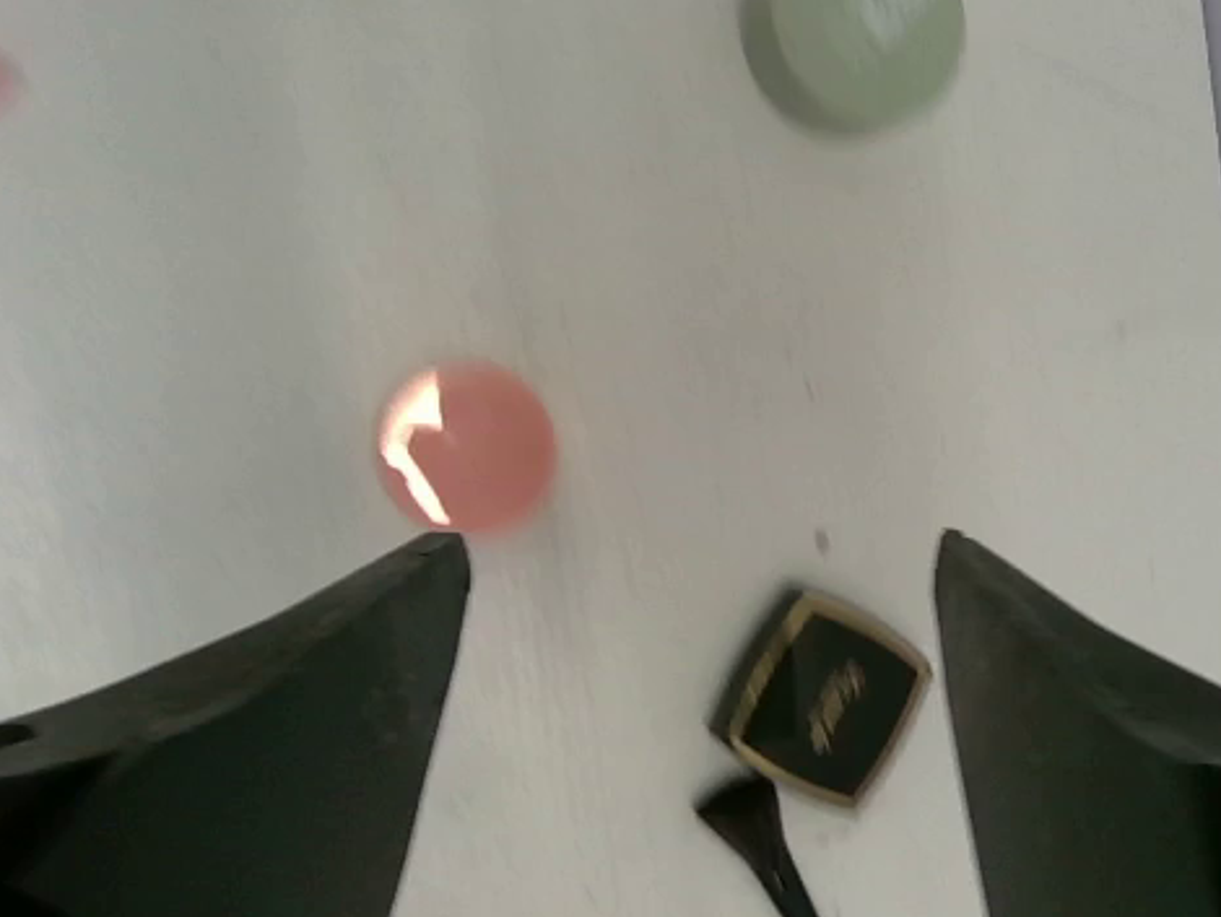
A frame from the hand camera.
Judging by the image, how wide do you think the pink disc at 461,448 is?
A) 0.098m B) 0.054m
B)

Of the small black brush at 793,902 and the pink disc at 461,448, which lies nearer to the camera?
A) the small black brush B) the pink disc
B)

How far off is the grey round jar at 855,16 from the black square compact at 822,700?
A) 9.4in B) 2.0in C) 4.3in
A)

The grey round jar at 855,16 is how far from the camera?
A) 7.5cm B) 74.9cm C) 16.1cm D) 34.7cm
D)

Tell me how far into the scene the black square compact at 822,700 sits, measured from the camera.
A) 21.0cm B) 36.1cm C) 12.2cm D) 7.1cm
B)

